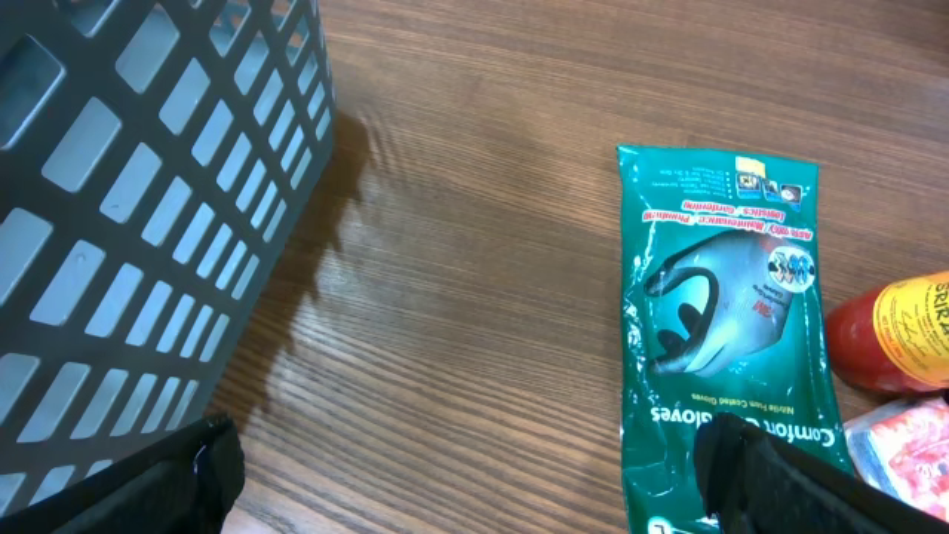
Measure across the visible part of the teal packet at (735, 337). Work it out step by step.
Physical span ≈ 12.4 cm
Edges: (625, 339), (824, 337)
Apparent span = √((824 - 625)² + (339 - 337)²) = 199 px
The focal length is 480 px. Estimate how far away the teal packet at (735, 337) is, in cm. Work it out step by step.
Distance from the camera = focal length · physical span / apparent span = 480 · 12.4 / 199 = 29.9 cm
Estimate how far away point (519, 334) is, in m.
0.311
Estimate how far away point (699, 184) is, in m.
0.324
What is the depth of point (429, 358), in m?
0.305
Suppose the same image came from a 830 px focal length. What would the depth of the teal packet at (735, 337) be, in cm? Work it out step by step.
Distance from the camera = focal length · physical span / apparent span = 830 · 12.4 / 199 = 51.7 cm
